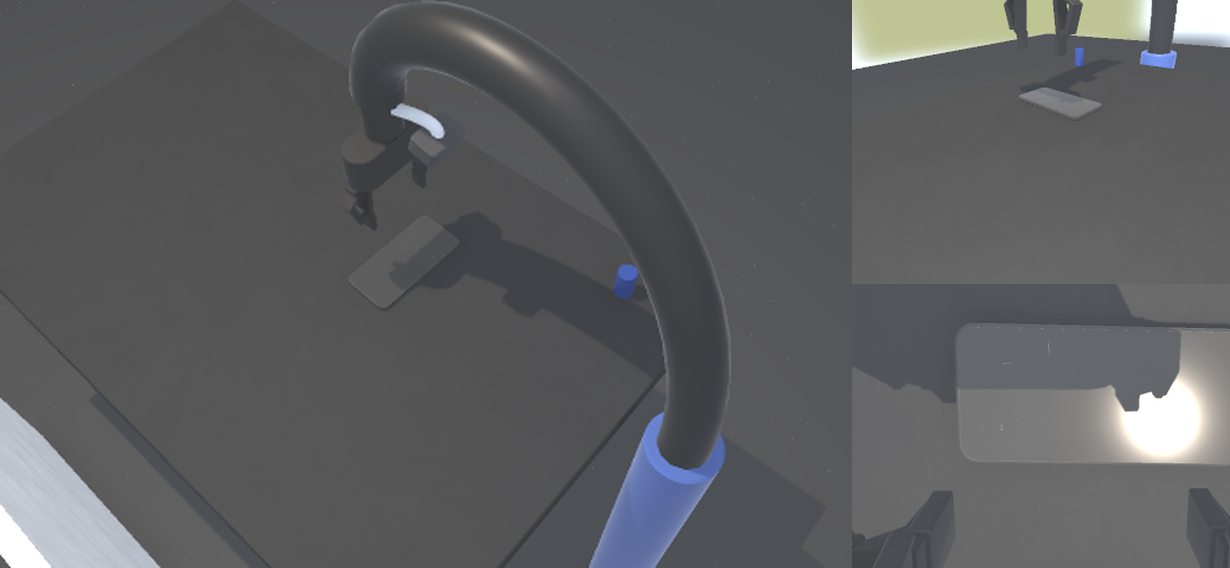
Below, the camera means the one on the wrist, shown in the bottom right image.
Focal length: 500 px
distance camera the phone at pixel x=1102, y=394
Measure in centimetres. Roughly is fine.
25 cm
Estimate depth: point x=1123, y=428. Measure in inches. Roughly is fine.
10 in
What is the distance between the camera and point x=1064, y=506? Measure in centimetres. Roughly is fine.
28 cm
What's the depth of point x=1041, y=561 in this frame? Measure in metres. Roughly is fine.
0.29 m
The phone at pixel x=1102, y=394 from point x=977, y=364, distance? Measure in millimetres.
65 mm
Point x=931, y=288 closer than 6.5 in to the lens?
nope
